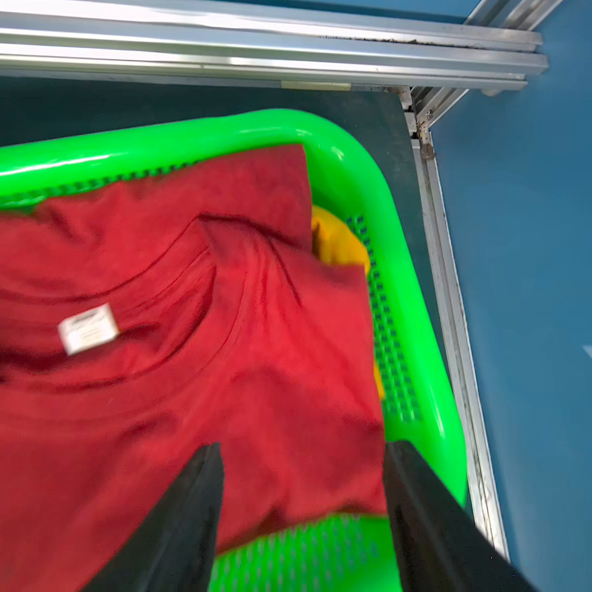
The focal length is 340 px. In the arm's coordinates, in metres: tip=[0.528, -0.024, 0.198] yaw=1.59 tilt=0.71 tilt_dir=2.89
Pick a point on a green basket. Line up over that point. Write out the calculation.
Green basket: pixel (335, 553)
Going straight down, the gripper lands at: (253, 412)
Gap right in the picture ~ 0.053 m
Gap up in the picture ~ -0.077 m
Picture right, in the arm's axes = (cos(yaw), sin(yaw)) = (cos(1.59), sin(1.59)) = (-0.019, 1.000)
Picture up, in the arm's axes = (-sin(yaw), cos(yaw)) = (-1.000, -0.019)
Move = gap right * picture right + gap up * picture up = 0.053 * (-0.019, 1.000) + (-0.077) * (-1.000, -0.019) = (0.076, 0.054) m
Goal = tip + move = (0.528, -0.024) + (0.076, 0.054) = (0.604, 0.030) m
Distance to move = sqrt(0.076**2 + 0.054**2) = 0.093 m
Already lined up (within 0.02 m)? 0.093 >= 0.02, so no
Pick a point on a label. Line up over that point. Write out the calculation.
Label: pixel (89, 329)
Going straight down, the gripper lands at: (253, 412)
Gap right in the picture ~ -0.096 m
Gap up in the picture ~ 0.047 m
Picture right, in the arm's axes = (cos(yaw), sin(yaw)) = (cos(1.59), sin(1.59)) = (-0.019, 1.000)
Picture up, in the arm's axes = (-sin(yaw), cos(yaw)) = (-1.000, -0.019)
Move = gap right * picture right + gap up * picture up = -0.096 * (-0.019, 1.000) + 0.047 * (-1.000, -0.019) = (-0.045, -0.097) m
Goal = tip + move = (0.528, -0.024) + (-0.045, -0.097) = (0.483, -0.121) m
Distance to move = sqrt((-0.045)**2 + (-0.097)**2) = 0.107 m
Already lined up (within 0.02 m)? 0.107 >= 0.02, so no
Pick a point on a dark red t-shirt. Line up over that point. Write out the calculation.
Dark red t-shirt: pixel (3, 453)
Going straight down, the gripper lands at: (253, 412)
Gap right in the picture ~ -0.133 m
Gap up in the picture ~ -0.015 m
Picture right, in the arm's axes = (cos(yaw), sin(yaw)) = (cos(1.59), sin(1.59)) = (-0.019, 1.000)
Picture up, in the arm's axes = (-sin(yaw), cos(yaw)) = (-1.000, -0.019)
Move = gap right * picture right + gap up * picture up = -0.133 * (-0.019, 1.000) + (-0.015) * (-1.000, -0.019) = (0.018, -0.133) m
Goal = tip + move = (0.528, -0.024) + (0.018, -0.133) = (0.546, -0.157) m
Distance to move = sqrt(0.018**2 + (-0.133)**2) = 0.134 m
Already lined up (within 0.02 m)? 0.134 >= 0.02, so no
